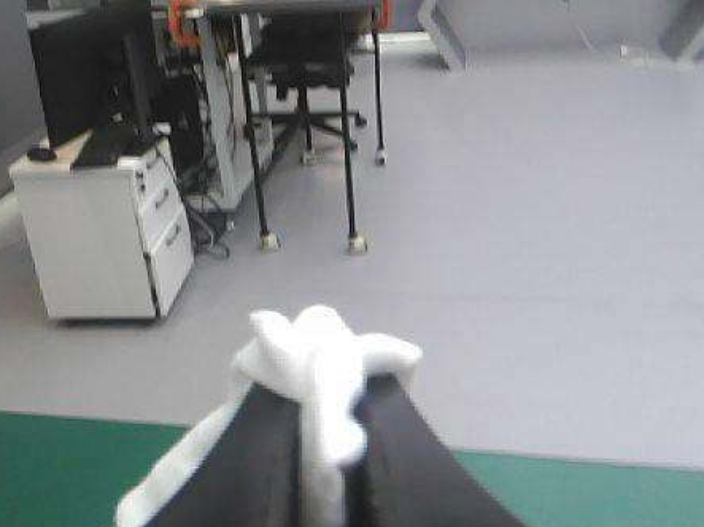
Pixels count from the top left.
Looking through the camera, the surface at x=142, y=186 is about 212 cm away.
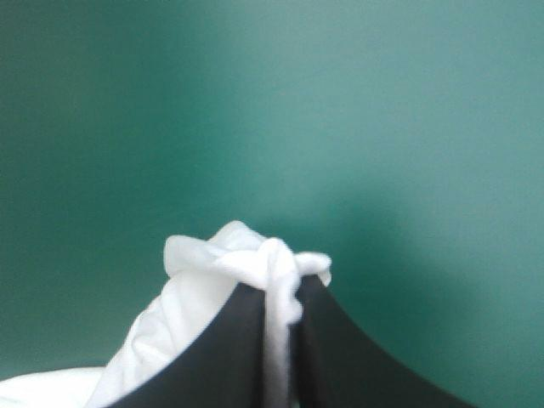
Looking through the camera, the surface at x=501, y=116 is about 17 cm away.
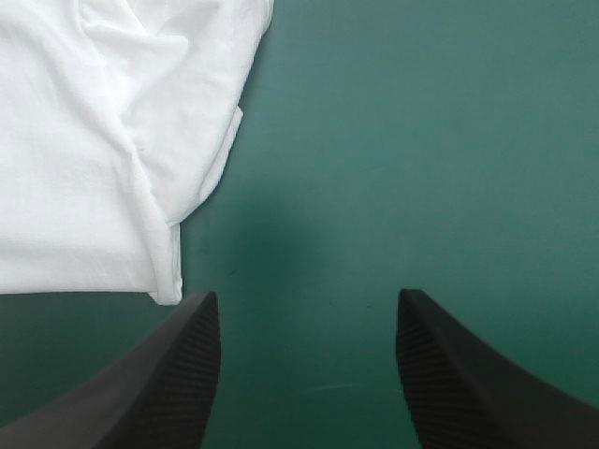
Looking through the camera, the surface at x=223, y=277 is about 29 cm away.
